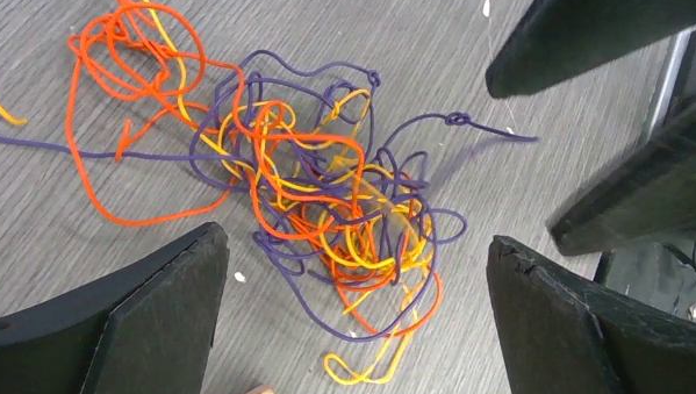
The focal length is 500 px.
Depth to point (x=9, y=98), please. No need to be exact.
Answer:
21 cm
Looking at this photo, what's the depth of point (x=366, y=78)? No need to be exact.
Answer:
28 cm
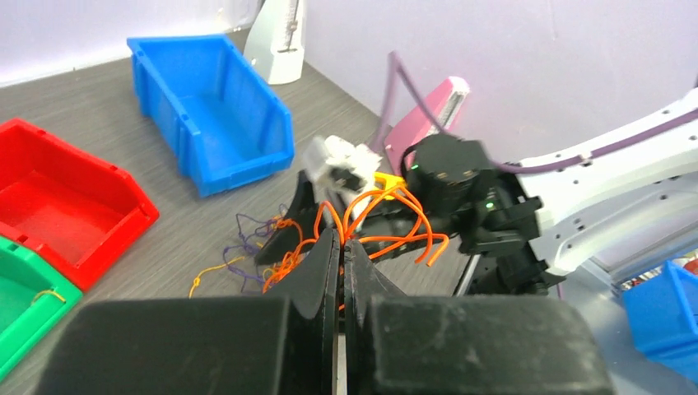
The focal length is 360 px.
Depth to point (x=74, y=84), please. No need to be exact.
Answer:
55 cm
Looking at this photo, what's the depth of point (x=552, y=128)? No need to be exact.
Answer:
69 cm
